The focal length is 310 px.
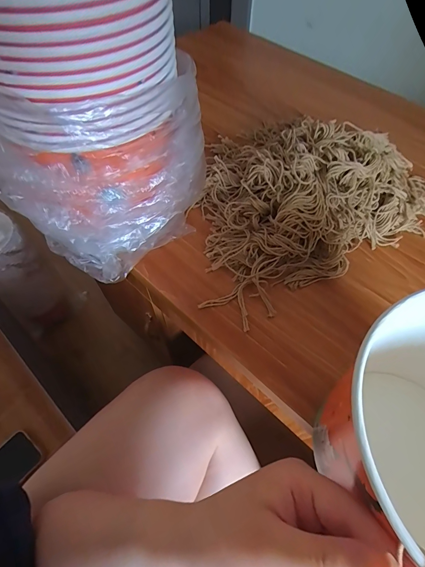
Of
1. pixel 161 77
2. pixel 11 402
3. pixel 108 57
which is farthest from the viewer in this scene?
pixel 11 402

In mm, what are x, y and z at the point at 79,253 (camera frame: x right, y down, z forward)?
(-140, -31, 332)

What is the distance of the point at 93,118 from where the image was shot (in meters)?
0.22

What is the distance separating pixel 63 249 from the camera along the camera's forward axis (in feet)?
1.09

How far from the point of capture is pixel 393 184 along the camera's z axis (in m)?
0.36

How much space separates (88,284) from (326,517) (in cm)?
111.1

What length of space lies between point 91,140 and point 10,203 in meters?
0.13

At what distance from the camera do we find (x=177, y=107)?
0.26m

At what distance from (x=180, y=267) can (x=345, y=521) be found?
26.0 centimetres

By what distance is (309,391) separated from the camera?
0.28 metres

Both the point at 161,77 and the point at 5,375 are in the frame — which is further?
the point at 5,375

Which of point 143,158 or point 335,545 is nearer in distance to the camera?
point 335,545

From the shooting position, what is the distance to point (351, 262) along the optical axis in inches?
13.67

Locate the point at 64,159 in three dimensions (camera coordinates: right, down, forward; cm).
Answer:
(-11.3, -9.5, 24.5)

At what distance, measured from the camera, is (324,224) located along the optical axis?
329 millimetres

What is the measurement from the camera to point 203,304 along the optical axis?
318 millimetres

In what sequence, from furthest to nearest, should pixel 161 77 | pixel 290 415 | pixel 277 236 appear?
pixel 290 415, pixel 277 236, pixel 161 77

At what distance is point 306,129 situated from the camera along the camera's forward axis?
1.244ft

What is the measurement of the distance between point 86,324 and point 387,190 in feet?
3.51

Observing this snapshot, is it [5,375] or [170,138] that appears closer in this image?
[170,138]

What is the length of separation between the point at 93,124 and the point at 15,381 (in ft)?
1.84

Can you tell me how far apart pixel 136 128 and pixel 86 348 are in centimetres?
99.6

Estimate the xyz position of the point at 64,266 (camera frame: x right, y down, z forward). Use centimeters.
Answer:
(-50.7, -5.5, 107.8)
